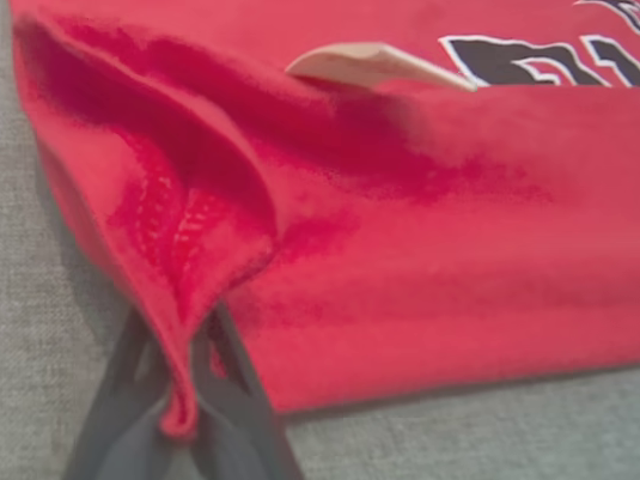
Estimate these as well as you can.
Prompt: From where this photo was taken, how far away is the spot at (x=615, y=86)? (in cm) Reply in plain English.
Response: Around 20.8 cm.

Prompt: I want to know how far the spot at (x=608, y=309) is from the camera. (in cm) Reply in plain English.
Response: 14.4 cm, roughly.

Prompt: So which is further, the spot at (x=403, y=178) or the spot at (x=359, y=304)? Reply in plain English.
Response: The spot at (x=403, y=178).

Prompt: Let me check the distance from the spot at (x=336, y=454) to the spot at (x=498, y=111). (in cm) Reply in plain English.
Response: 9.2 cm or so.

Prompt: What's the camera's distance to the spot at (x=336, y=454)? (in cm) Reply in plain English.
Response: It's 11.2 cm away.

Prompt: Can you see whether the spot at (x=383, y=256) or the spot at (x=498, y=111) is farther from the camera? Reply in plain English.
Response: The spot at (x=498, y=111), by depth.

